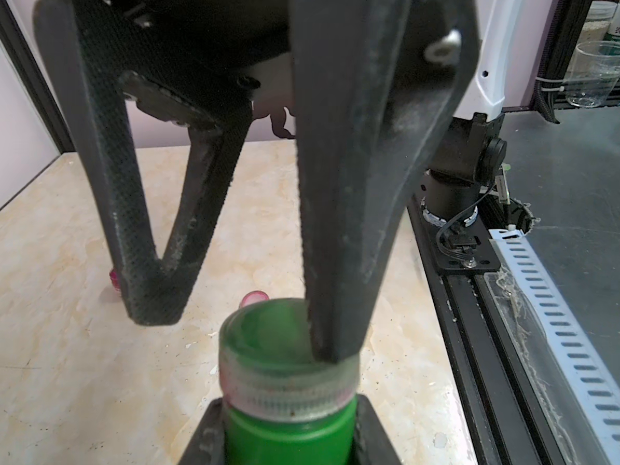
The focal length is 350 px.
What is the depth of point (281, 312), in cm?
8.8
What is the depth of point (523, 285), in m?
0.391
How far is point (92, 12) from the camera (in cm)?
7.9
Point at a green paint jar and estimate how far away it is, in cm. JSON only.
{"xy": [287, 395], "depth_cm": 6.9}
